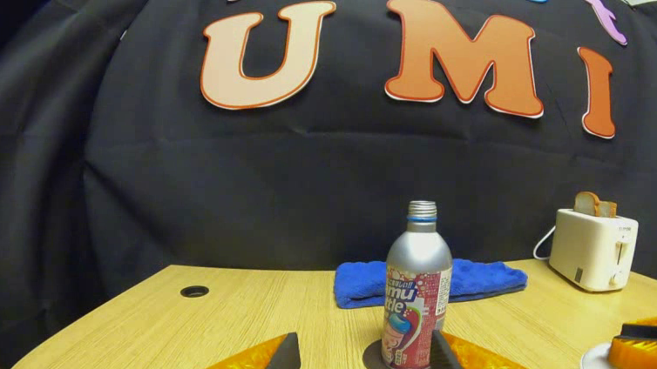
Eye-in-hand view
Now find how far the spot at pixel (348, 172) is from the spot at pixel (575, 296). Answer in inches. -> I get 21in.
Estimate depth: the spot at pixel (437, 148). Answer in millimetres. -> 534mm from the camera.
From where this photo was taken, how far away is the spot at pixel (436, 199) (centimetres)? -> I'd say 55cm.
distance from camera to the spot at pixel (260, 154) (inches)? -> The spot at pixel (260, 154) sits about 22in away.
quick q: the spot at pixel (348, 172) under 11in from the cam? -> no
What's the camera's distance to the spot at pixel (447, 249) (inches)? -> Roughly 9in from the viewpoint.
